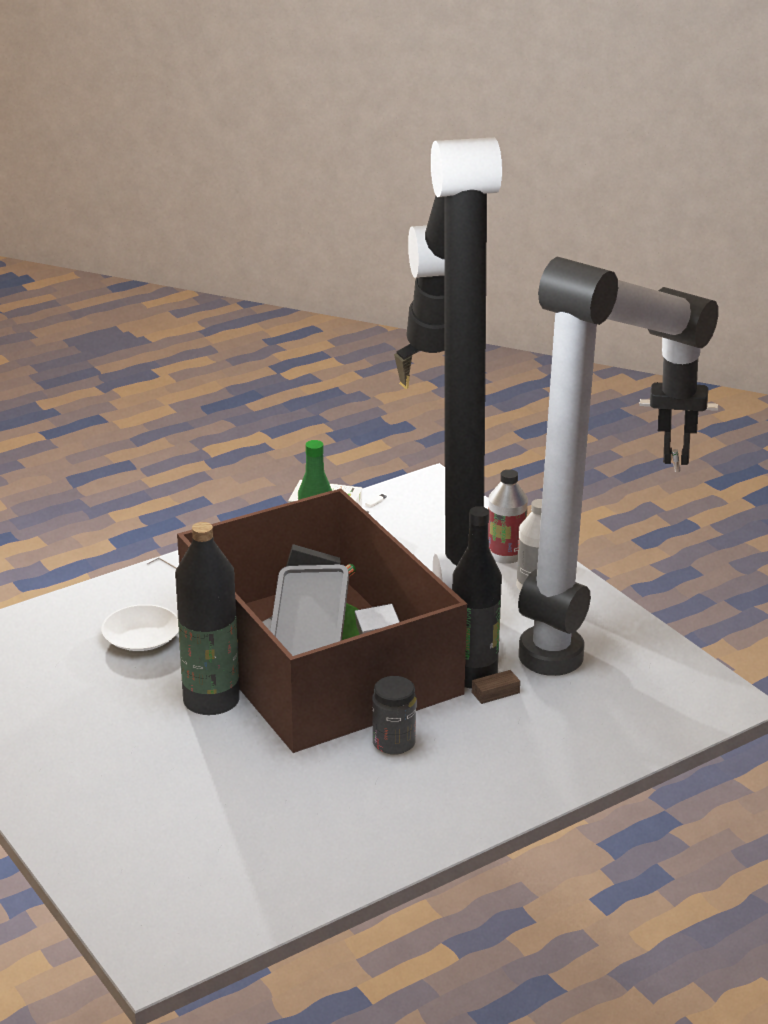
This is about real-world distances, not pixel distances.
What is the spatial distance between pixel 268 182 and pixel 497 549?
3025 mm

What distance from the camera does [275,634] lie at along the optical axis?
2.850 meters

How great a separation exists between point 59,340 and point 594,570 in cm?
208.6

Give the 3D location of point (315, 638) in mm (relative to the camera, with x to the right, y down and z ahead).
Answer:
(-105, 194, 2839)

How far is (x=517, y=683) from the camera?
9.431ft

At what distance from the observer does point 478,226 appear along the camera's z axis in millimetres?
2721

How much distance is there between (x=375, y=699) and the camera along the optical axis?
2.724 m

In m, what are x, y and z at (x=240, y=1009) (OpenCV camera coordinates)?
(-0.269, 0.931, 3.458)

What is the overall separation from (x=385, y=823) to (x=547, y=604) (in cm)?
46.6

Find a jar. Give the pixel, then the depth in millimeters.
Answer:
(394, 715), 2709 millimeters

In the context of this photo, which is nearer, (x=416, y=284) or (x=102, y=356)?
(x=416, y=284)

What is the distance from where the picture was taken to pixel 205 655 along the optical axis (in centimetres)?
277.7

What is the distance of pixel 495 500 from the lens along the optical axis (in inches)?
124.56

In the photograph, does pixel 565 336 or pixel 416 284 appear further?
pixel 416 284

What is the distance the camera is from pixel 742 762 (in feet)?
13.439

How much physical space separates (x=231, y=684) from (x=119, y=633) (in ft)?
0.921

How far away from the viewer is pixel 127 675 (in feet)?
9.588

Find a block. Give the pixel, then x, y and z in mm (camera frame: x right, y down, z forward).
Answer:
(495,686), at (173, 270, 2862)

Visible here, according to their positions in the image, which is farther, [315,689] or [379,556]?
[379,556]
